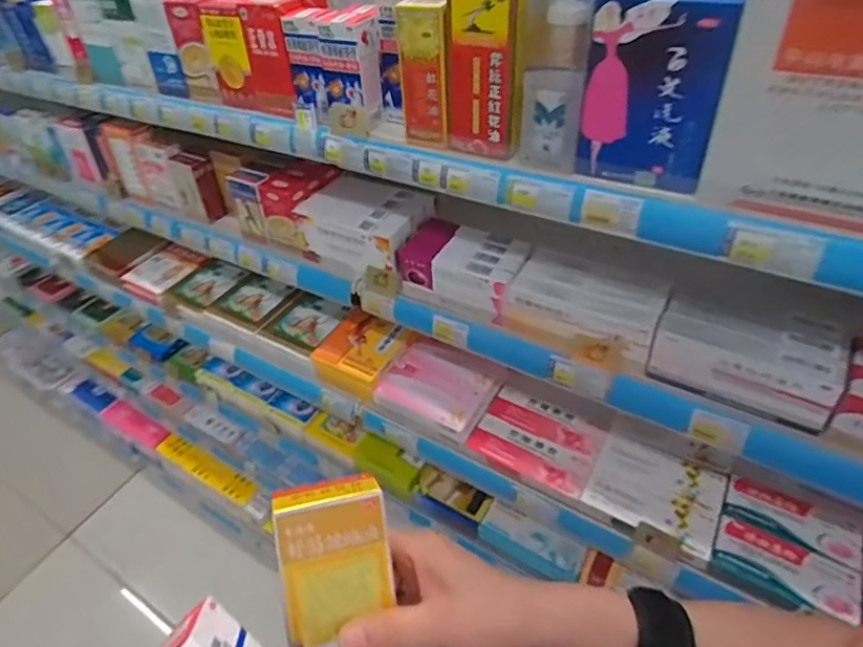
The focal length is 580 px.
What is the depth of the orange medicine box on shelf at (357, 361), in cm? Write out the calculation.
Edge pixels: (386, 321), (336, 388)
Physical size ≈ 13.4 cm
Apparent size = √((386 - 336)² + (388 - 321)²) = 84 px
Distance = focal length × physical size / apparent size = 580 × 13.4 / 84 = 92.5 cm
